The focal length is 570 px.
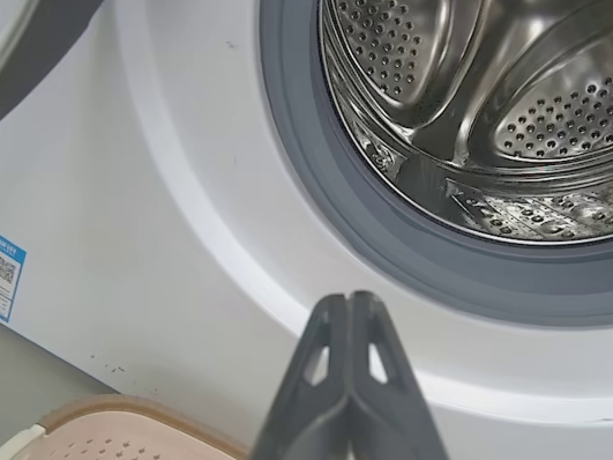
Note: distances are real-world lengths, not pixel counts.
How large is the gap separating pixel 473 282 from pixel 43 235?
322 mm

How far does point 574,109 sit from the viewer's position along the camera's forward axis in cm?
67.7

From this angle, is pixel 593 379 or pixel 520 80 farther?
pixel 520 80

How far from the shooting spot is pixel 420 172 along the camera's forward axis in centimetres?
70.4

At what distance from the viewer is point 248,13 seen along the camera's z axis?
0.33m

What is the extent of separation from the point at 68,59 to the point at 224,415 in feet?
1.04

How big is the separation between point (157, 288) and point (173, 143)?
0.12 m

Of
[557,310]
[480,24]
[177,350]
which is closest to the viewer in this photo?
[557,310]

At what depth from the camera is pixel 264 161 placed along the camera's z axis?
0.38 meters

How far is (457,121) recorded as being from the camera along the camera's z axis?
28.63 inches

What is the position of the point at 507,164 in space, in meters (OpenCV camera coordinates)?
(0.261, -0.085, 0.735)

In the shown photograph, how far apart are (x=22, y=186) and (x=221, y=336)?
0.587 feet

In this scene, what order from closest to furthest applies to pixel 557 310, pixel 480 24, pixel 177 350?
pixel 557 310
pixel 177 350
pixel 480 24

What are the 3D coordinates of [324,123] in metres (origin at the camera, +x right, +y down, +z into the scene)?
(0.011, -0.066, 0.365)

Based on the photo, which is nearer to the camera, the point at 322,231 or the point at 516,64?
the point at 322,231

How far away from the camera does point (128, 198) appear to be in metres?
0.40

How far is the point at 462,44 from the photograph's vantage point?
66.9cm

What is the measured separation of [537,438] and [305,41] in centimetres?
32.6

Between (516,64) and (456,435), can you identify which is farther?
(516,64)

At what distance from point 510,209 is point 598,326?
35.1cm

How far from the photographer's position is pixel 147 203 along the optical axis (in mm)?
400

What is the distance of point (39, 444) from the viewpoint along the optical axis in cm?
37.3

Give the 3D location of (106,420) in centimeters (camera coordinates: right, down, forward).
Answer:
(-14.5, 13.8, 41.7)
